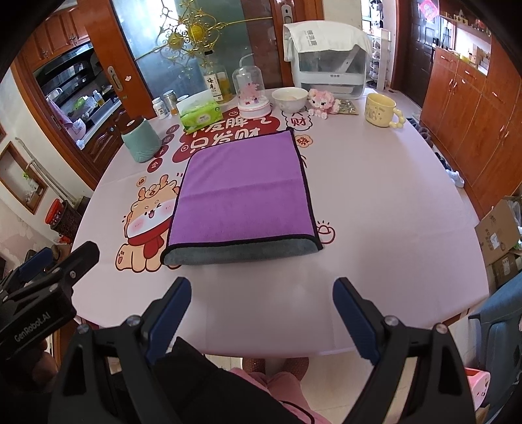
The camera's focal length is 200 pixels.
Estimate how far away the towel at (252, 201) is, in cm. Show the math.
True size ≈ 29.3 cm
Opposite edges: (172, 219), (308, 189)
Apparent size = √((308 - 172)² + (219 - 189)²) = 139 px
Distance from the camera = focal length · true size / apparent size = 200 · 29.3 / 139 = 42.2 cm
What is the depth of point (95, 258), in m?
0.111
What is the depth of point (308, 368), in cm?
76.7
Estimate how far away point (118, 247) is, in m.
0.397
